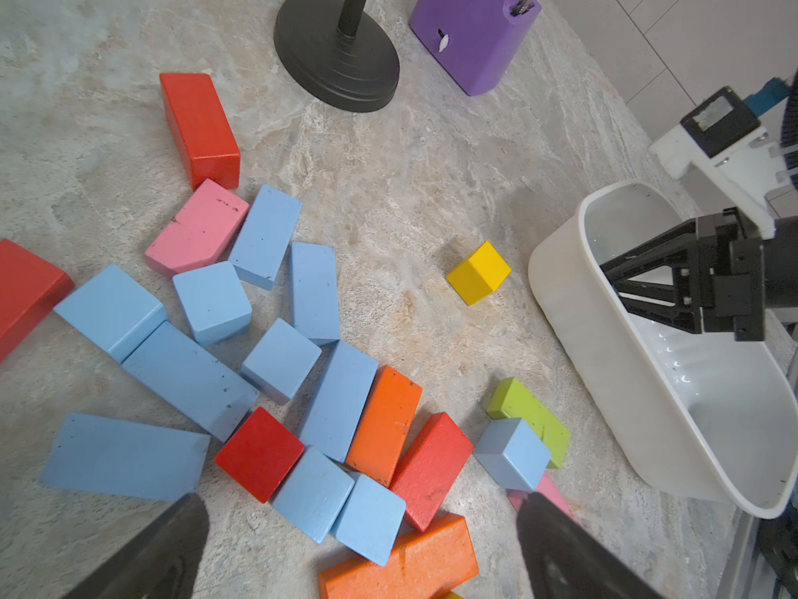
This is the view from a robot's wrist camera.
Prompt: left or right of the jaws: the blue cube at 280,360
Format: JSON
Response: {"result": "left"}

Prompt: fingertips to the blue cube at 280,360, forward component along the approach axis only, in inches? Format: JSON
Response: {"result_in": 3.0}

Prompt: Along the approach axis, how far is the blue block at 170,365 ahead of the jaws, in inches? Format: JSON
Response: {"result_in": 2.8}

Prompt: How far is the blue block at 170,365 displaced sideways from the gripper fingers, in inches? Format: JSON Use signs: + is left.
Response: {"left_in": 3.7}

